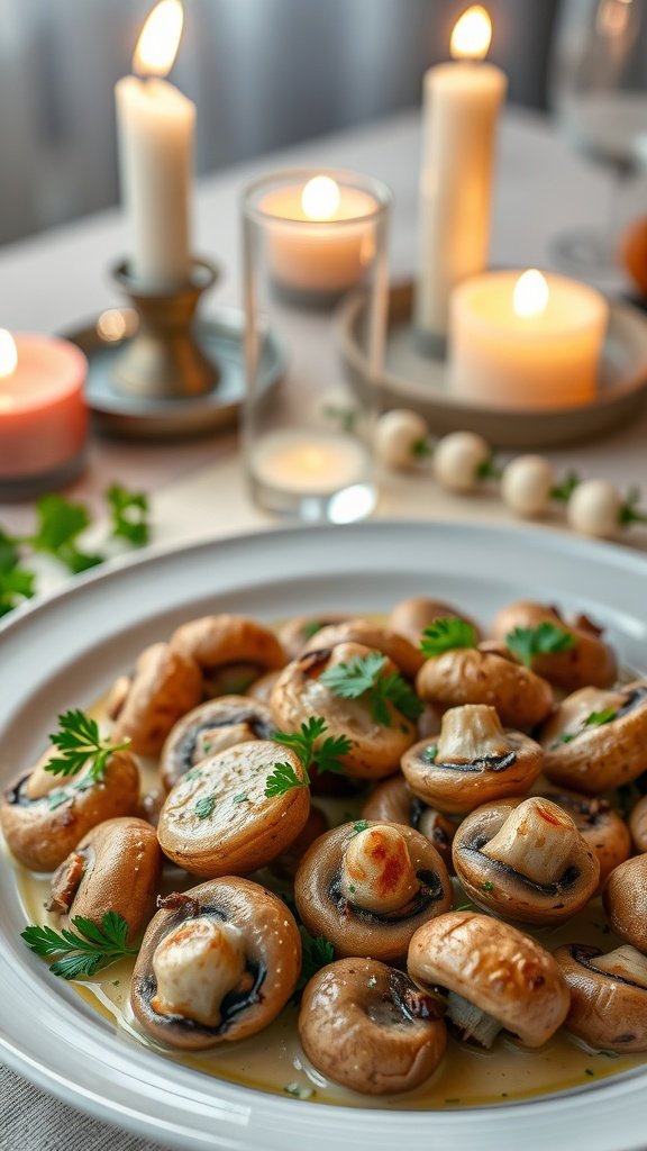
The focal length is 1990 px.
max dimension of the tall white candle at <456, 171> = 127 millimetres
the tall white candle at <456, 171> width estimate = 26 millimetres
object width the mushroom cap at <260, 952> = 42 millimetres
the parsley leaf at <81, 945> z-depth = 460 millimetres
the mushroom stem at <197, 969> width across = 19 millimetres
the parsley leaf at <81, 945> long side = 25 millimetres
